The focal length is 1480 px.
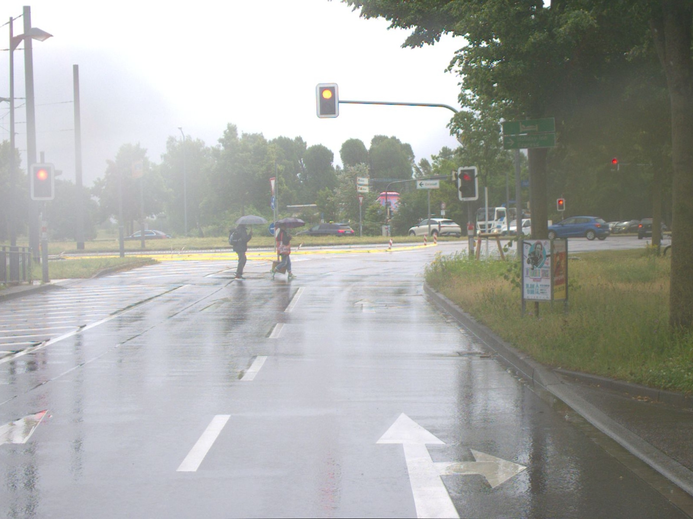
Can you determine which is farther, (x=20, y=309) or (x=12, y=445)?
(x=20, y=309)

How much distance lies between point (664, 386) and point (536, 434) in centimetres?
823

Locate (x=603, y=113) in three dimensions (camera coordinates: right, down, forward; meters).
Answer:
(4.55, -2.57, 26.26)

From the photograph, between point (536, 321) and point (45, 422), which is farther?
point (536, 321)

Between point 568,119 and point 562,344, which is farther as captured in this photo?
point 568,119

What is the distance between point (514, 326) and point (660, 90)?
4.79 m

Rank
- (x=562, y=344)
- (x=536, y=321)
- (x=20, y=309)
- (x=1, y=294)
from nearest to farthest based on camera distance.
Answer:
1. (x=562, y=344)
2. (x=536, y=321)
3. (x=20, y=309)
4. (x=1, y=294)

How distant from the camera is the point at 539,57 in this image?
23.1 m

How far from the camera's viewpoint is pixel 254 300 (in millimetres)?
41037

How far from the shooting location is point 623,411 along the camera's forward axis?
12124 mm

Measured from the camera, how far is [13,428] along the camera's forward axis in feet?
37.5

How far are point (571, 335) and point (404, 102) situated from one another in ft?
86.8

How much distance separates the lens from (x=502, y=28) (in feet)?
76.2

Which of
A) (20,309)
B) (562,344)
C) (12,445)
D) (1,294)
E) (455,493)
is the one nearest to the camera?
(455,493)

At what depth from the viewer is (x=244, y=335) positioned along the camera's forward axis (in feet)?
136

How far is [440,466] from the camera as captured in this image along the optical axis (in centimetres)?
964

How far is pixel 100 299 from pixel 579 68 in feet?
39.2

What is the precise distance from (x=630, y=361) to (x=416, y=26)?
11651 mm

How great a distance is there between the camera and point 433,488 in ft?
29.1

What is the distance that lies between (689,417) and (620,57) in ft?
40.9

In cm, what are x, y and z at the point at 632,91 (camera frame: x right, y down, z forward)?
(463, -270, 2402)

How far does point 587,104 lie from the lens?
86.3 feet

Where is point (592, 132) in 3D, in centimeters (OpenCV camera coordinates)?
(416, -213, 2510)
